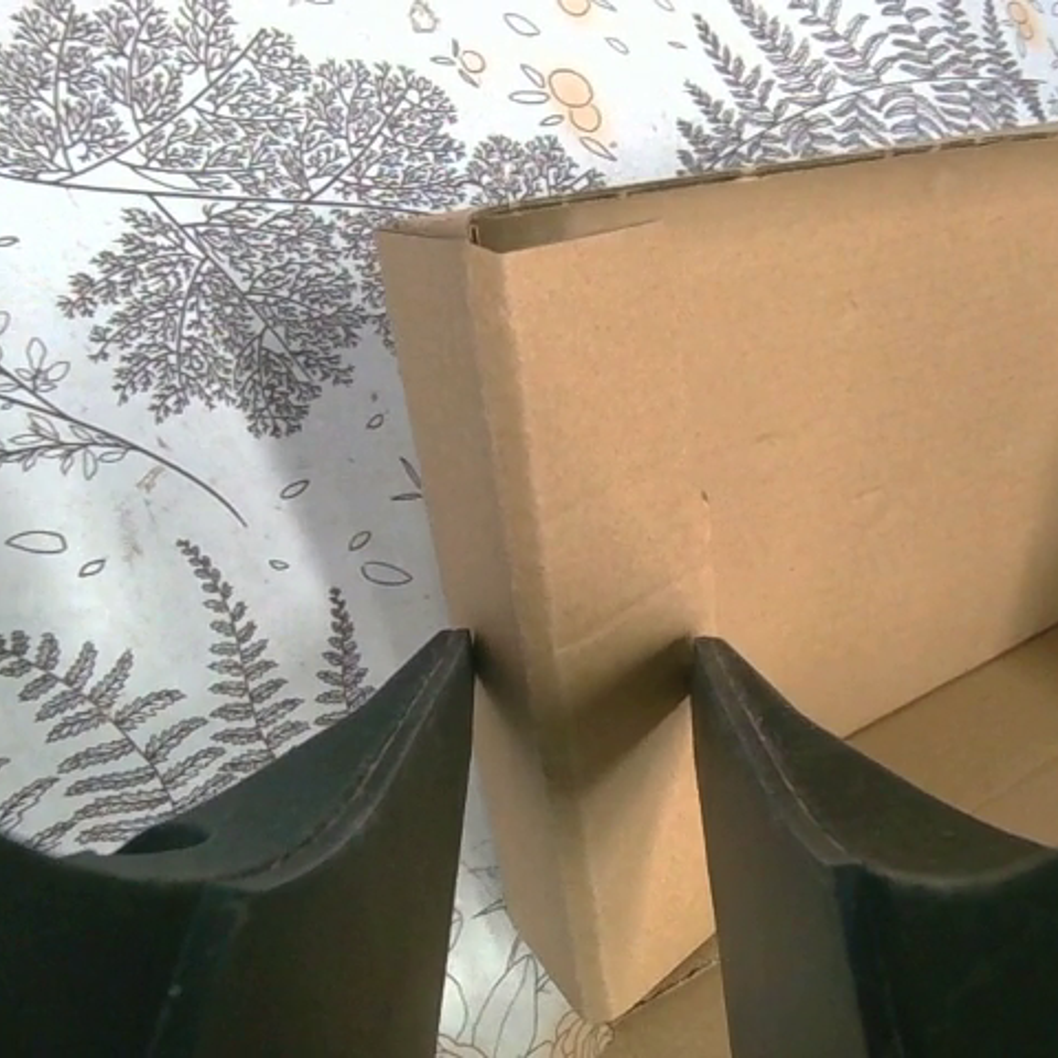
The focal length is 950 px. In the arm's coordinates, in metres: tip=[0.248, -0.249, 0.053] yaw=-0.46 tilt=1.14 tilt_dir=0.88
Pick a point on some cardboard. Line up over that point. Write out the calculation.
Cardboard: pixel (821, 395)
Going straight down, the gripper lands at: (588, 658)
Error right in the image ≈ 0.043 m
Error up in the image ≈ 0.049 m
Image right, in the arm's axes = (cos(yaw), sin(yaw)) = (cos(-0.46), sin(-0.46)) = (0.896, -0.444)
Image up, in the arm's axes = (-sin(yaw), cos(yaw)) = (0.444, 0.896)
Move = error right × image right + error up × image up = 0.043 × (0.896, -0.444) + 0.049 × (0.444, 0.896) = (0.060, 0.025) m
Target = tip + move = (0.248, -0.249) + (0.060, 0.025) = (0.308, -0.224) m
Distance to move = √(0.060² + 0.025²) = 0.065 m
Lined up already (within 0.02 m)? 0.065 ≥ 0.02, so no
